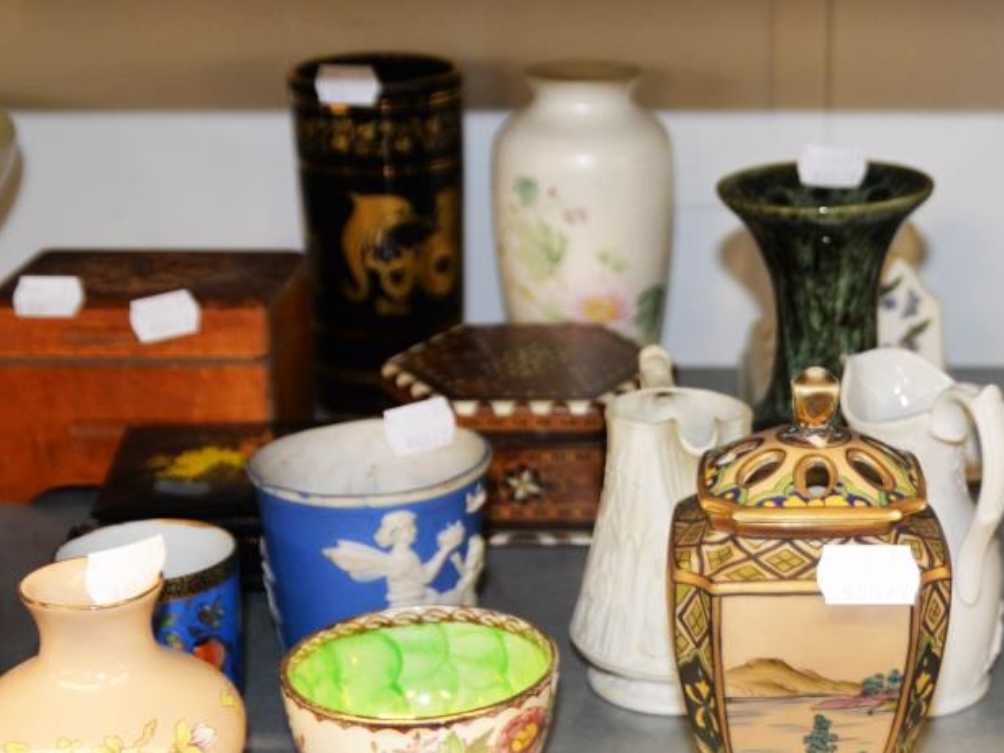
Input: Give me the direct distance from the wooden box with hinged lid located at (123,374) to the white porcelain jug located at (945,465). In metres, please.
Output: 0.41
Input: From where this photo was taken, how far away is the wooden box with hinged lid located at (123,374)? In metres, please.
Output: 1.42
